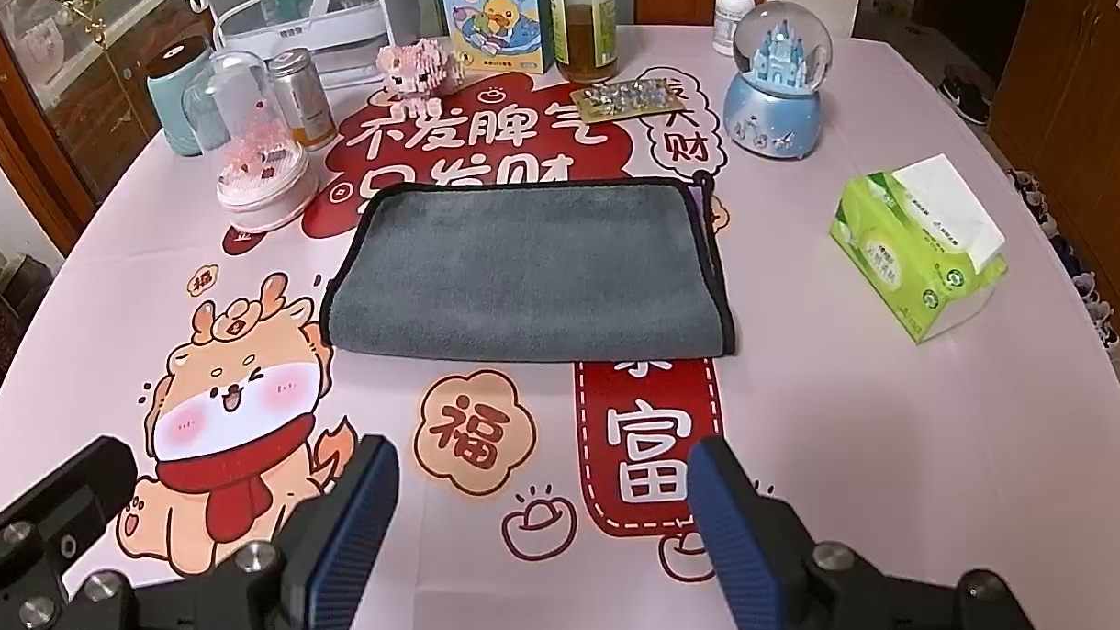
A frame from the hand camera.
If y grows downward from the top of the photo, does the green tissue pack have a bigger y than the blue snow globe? yes
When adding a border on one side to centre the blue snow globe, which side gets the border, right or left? right
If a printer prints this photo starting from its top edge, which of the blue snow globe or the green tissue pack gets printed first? the blue snow globe
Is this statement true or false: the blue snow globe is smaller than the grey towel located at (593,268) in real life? true
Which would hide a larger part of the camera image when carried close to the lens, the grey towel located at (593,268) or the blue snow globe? the grey towel
